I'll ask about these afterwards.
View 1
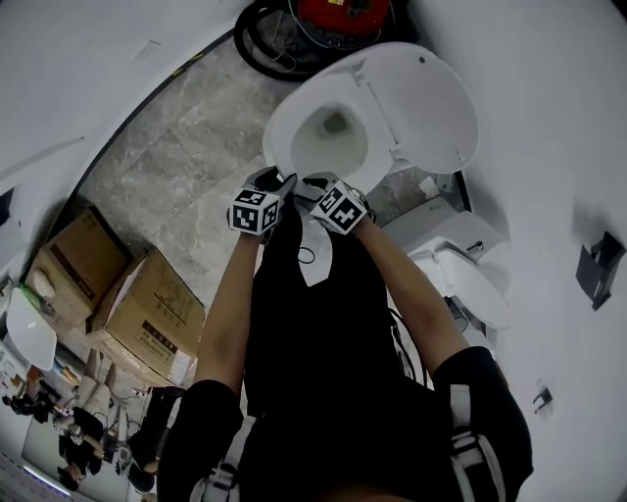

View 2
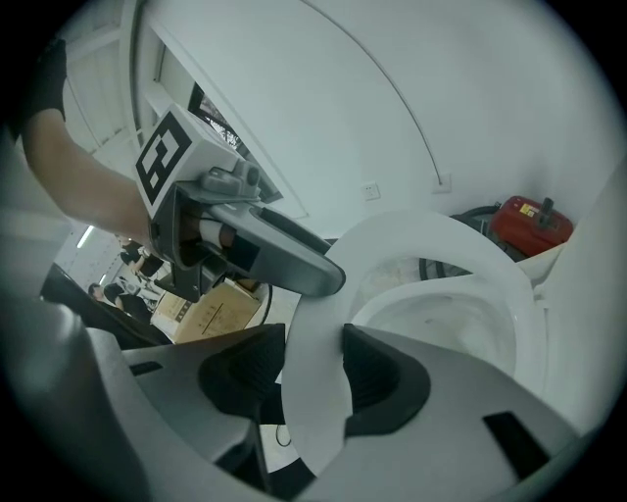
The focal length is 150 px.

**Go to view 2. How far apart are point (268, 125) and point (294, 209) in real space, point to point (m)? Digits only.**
0.62

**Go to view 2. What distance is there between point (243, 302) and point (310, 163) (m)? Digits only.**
1.09

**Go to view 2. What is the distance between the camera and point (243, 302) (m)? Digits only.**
1.08

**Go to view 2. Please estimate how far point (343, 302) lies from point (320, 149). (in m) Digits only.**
0.79

